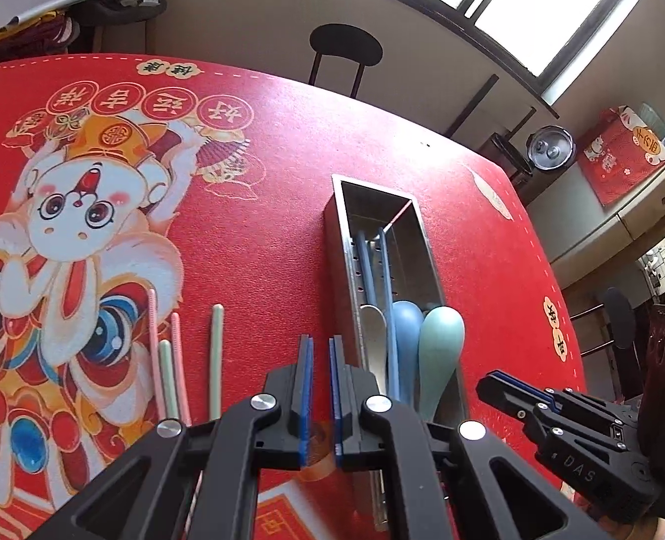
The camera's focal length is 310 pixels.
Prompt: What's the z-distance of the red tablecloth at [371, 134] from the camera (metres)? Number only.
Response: 0.426

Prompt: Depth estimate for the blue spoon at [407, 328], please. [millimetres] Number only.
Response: 241

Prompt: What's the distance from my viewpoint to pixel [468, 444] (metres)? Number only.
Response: 0.062

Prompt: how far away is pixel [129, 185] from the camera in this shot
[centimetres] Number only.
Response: 22.3

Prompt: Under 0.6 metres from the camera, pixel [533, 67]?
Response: no

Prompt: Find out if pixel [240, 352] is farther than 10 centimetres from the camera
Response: yes

